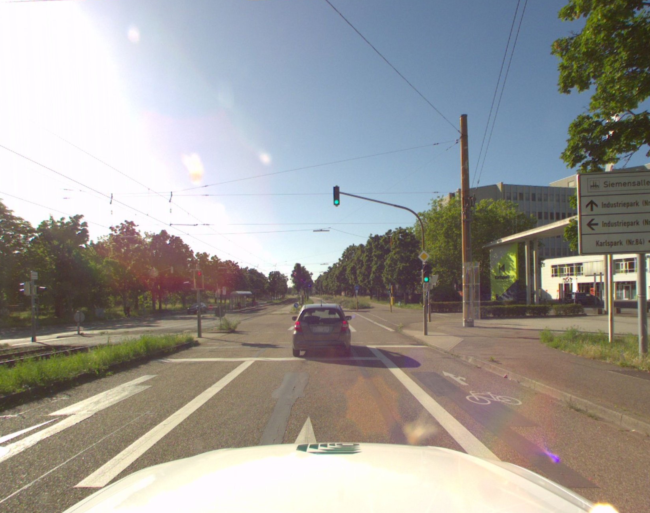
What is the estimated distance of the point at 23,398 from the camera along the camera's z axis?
6.08 metres

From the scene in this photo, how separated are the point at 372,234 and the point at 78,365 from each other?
72.0m

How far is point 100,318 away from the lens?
4481cm

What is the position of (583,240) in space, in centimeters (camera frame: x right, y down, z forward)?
(574, -32, 862)

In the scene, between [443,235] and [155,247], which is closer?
[443,235]

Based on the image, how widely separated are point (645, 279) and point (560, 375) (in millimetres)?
69344

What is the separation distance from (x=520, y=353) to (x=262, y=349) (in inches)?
305

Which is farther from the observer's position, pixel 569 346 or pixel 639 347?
pixel 639 347

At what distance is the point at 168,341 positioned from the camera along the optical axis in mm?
12262

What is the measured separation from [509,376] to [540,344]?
17.8 ft

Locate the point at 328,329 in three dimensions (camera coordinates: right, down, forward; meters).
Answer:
(0.12, 1.98, 10.31)

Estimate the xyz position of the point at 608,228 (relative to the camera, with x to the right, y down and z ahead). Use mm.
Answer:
(6249, -595, 8589)

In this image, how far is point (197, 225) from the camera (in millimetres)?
20334

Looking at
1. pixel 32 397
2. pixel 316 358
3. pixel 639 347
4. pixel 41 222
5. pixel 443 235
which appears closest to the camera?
pixel 32 397

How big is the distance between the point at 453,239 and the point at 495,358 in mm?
46575

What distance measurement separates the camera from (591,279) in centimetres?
6820

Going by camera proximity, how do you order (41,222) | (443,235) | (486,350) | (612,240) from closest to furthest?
(612,240)
(486,350)
(41,222)
(443,235)

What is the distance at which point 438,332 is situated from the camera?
18.0 m

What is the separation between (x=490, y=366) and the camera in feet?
27.8

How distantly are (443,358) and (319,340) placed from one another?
11.2 feet

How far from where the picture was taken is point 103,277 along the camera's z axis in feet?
154

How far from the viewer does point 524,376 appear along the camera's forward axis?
704cm
